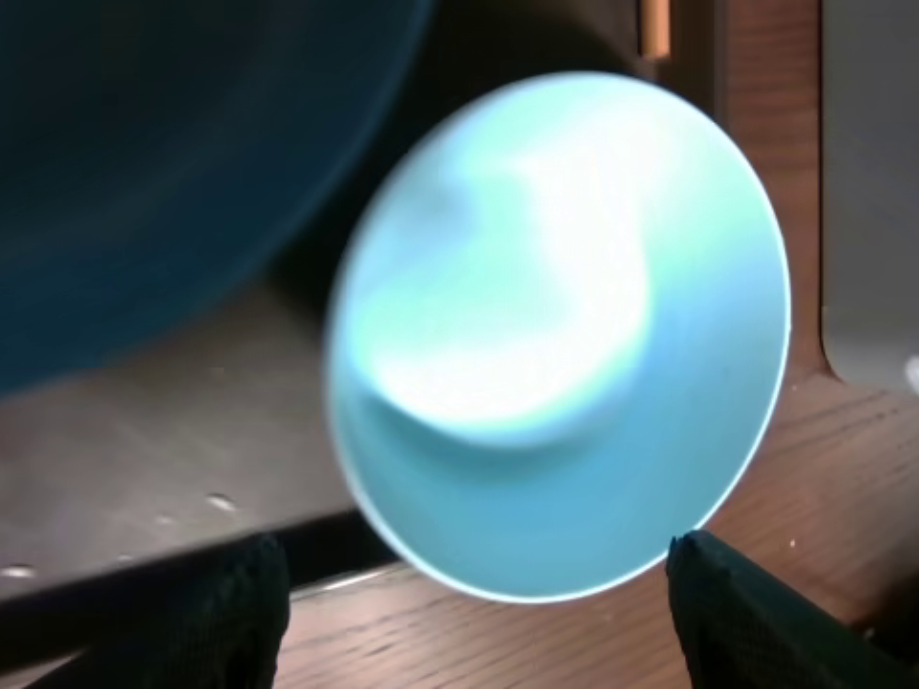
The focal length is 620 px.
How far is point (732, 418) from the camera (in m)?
0.168
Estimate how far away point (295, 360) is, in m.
0.162
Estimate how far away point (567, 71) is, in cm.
17.5
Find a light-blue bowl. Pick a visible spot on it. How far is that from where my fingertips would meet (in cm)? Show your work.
Where the fingertips would meet: pixel (467, 566), depth ≈ 9.5 cm
Light-blue bowl: pixel (531, 523), depth ≈ 16.7 cm
Ahead = object depth - fingertip depth = 16.7 - 9.5 = 7.2 cm
Right of the fingertips ≈ 1.6 cm
Down from the fingertips ≈ 1.4 cm
Straight-line distance = √(ahead² + right² + down²) = √(7.2² + 1.6² + 1.4²) = 7.5 cm
